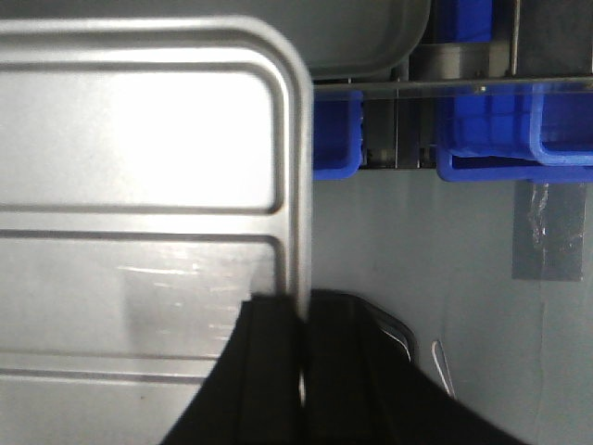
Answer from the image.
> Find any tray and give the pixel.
x=140, y=185
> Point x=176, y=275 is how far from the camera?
12.7 centimetres
